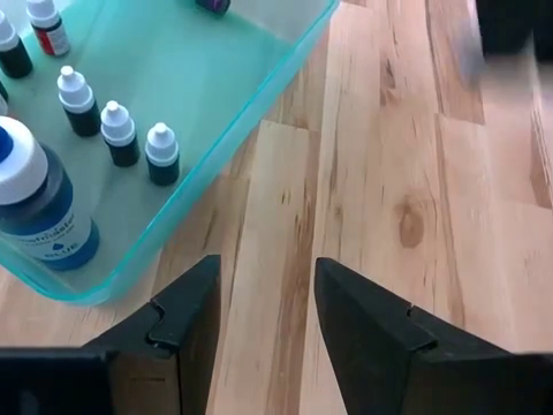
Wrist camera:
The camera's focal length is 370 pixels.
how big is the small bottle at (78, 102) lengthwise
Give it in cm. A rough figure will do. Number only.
5
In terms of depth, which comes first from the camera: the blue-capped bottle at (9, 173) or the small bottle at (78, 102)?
blue-capped bottle
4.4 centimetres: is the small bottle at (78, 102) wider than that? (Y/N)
N
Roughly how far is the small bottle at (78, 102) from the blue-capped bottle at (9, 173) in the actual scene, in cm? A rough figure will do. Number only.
10
